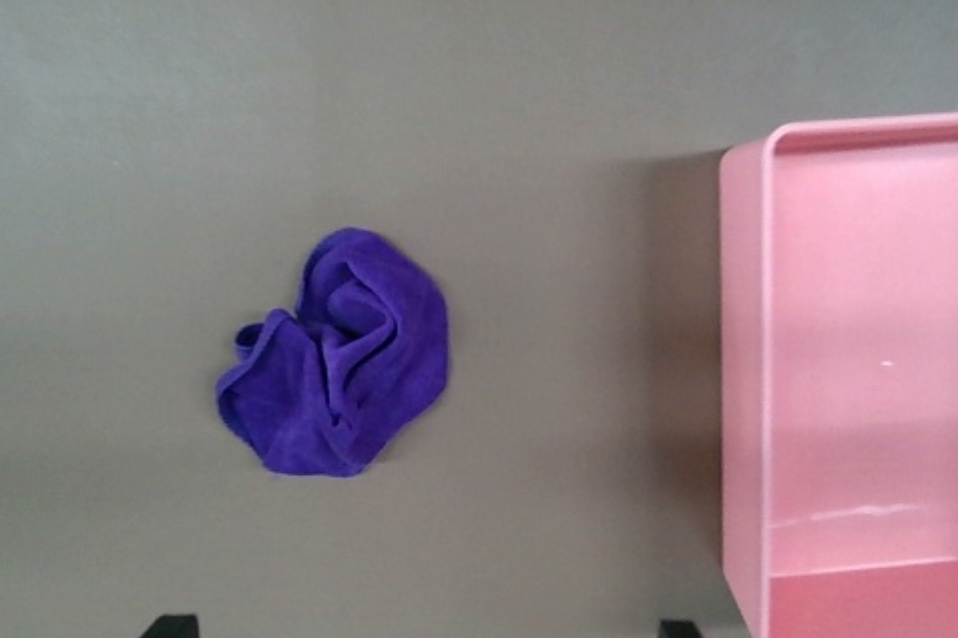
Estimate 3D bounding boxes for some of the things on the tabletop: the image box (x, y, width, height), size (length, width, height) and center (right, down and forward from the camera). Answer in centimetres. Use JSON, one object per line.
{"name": "purple cloth", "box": [217, 229, 231, 248], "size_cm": [15.8, 11.5, 5.1], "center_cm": [-8.9, 3.1, 48.3]}

